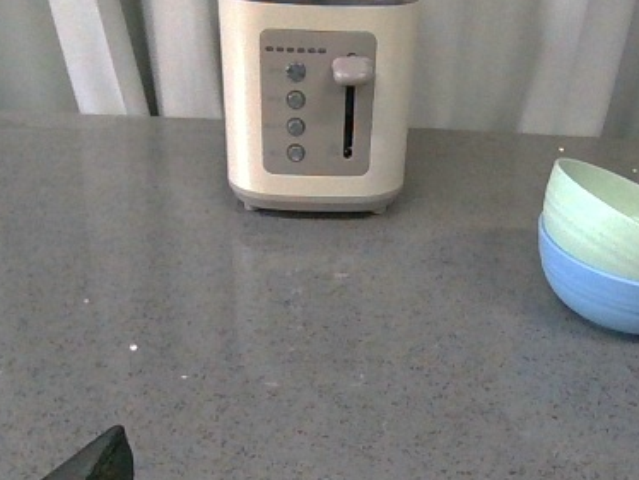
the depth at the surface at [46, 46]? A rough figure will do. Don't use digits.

eighty-one centimetres

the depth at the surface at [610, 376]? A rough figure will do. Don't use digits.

forty centimetres

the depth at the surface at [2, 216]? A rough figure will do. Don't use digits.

fifty-eight centimetres

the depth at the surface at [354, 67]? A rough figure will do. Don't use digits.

fifty centimetres

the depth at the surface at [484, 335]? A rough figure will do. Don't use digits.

forty-three centimetres

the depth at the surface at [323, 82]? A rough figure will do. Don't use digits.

fifty-two centimetres

